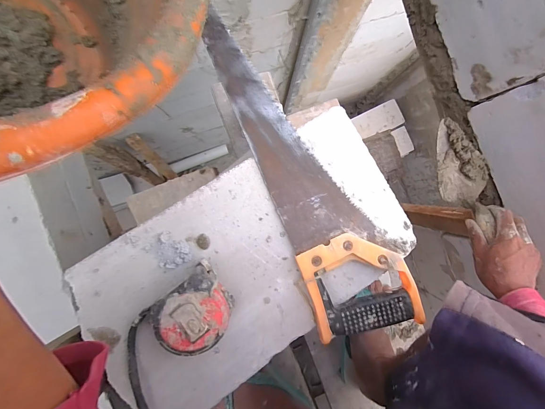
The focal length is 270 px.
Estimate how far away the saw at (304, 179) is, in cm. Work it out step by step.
Opposite edges: (211, 5), (340, 334)
True size ~ 38.0 cm
Size in pixels = sqrt((340 - 211)**2 + (334 - 5)**2) = 353 px
Depth = focal length * true size / size in pixels = 270 * 38.0 / 353 = 29.1 cm
